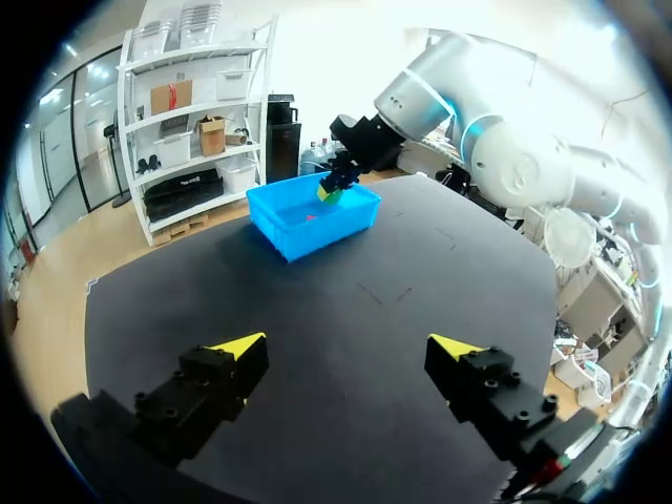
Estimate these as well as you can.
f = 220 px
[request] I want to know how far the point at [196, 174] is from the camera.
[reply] about 149.7 cm
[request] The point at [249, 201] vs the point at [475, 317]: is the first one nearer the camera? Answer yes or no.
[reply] no
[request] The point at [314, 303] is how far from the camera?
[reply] about 30.7 cm
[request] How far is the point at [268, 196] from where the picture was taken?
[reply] about 43.0 cm
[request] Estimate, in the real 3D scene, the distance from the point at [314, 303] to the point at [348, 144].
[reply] about 24.6 cm
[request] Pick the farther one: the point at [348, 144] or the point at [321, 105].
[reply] the point at [321, 105]
